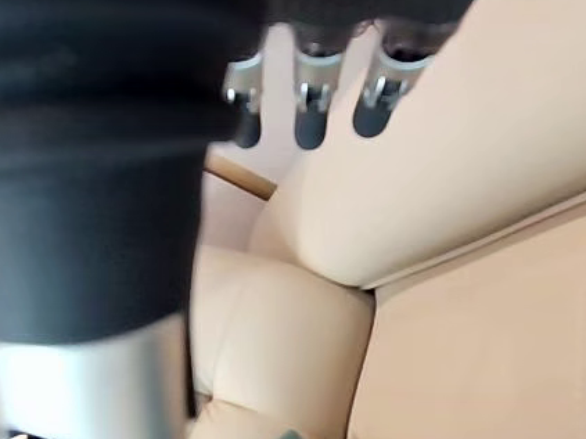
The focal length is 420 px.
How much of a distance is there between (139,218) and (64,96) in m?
0.019

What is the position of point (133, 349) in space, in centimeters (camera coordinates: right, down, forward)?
(-2.5, 2.0, 6.3)

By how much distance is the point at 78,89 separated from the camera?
0.051 meters

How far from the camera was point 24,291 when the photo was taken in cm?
5.6

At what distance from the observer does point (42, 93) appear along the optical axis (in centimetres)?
5.0

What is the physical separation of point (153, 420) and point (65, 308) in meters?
0.023

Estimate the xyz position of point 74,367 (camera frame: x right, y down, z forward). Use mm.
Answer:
(-33, 22, 59)

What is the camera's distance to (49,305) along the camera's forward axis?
57 mm

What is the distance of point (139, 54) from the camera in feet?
0.169

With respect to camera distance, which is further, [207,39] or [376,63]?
[376,63]

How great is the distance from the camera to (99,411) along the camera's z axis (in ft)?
0.195

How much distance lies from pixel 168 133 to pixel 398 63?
93mm

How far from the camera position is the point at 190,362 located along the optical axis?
7.4 centimetres

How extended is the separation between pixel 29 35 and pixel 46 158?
14 millimetres

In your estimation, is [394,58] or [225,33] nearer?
[225,33]

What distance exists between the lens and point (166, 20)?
5.1cm
